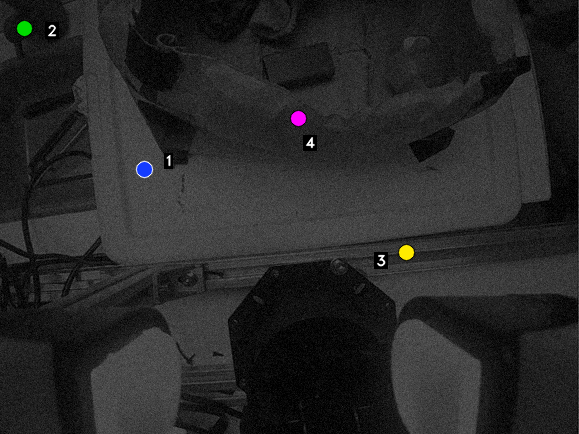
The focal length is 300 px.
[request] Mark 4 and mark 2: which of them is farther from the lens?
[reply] mark 2
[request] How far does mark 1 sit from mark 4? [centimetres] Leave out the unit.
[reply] 19.6
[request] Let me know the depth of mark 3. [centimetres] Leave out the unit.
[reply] 28.1
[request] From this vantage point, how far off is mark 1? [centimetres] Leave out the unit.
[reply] 28.9
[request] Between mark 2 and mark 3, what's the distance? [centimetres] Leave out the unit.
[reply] 46.3
